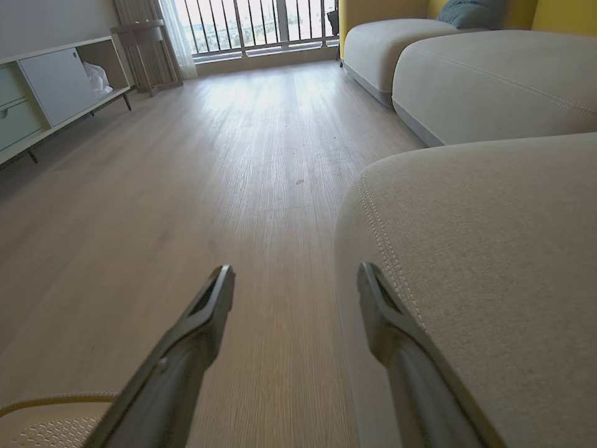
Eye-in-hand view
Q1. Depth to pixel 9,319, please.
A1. Roughly 28.0 inches from the viewpoint.

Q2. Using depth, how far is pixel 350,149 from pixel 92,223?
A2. About 38.6 inches.

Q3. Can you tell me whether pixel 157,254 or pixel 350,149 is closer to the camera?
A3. Pixel 157,254, by the look of it.

